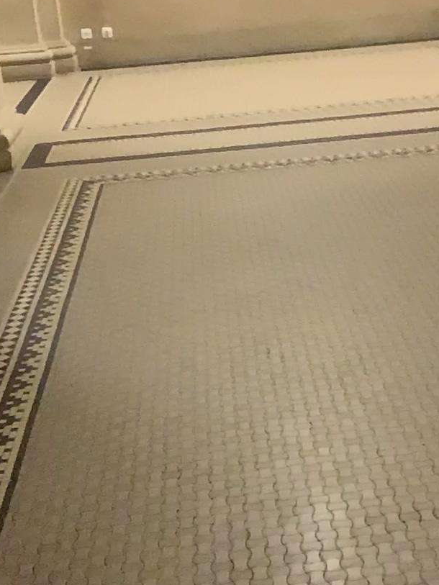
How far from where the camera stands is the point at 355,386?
3.27 metres

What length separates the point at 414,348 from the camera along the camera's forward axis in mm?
3485

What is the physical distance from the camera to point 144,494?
111 inches

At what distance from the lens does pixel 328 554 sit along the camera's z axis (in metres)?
2.49

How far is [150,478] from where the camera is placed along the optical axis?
9.52 feet

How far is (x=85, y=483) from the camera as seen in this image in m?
2.91

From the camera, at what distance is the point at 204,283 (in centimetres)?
425
